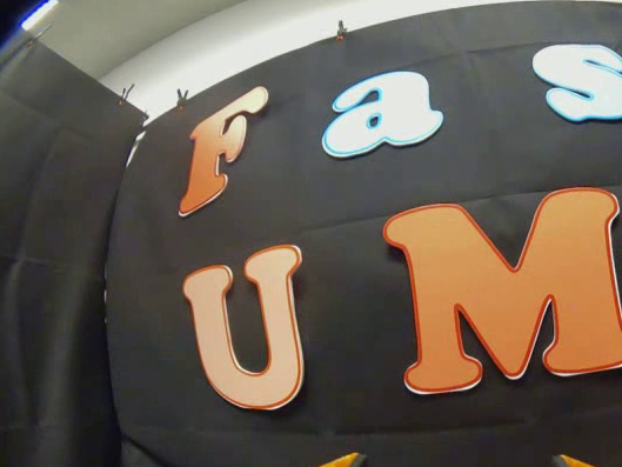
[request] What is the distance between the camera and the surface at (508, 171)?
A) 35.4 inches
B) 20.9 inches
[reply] B) 20.9 inches
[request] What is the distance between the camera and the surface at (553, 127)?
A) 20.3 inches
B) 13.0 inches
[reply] A) 20.3 inches
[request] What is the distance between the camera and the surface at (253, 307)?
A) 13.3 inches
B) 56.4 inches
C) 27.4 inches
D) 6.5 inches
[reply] C) 27.4 inches
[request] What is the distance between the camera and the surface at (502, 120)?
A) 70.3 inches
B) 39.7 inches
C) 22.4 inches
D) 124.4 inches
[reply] C) 22.4 inches
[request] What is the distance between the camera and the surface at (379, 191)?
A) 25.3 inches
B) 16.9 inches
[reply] A) 25.3 inches
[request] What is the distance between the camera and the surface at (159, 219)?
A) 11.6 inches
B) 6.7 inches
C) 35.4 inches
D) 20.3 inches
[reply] C) 35.4 inches
